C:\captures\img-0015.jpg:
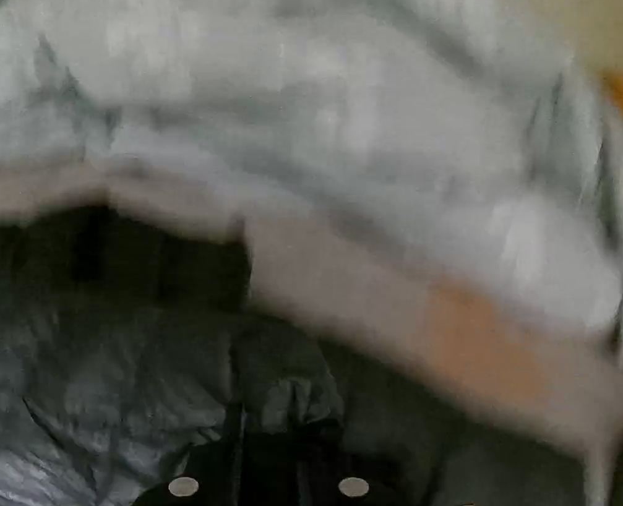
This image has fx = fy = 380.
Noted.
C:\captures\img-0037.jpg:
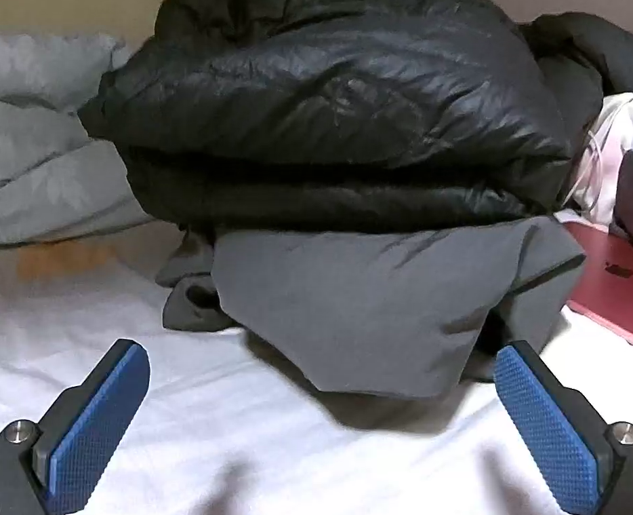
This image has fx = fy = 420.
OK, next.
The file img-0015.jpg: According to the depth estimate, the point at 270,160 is 0.304 metres from the camera.
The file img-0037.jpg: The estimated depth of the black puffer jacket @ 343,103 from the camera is 0.190 metres.
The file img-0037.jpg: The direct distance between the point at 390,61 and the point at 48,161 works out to 0.388 metres.
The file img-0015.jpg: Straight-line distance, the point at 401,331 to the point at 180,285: 0.158 metres.
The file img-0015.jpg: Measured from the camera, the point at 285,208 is 0.325 metres away.
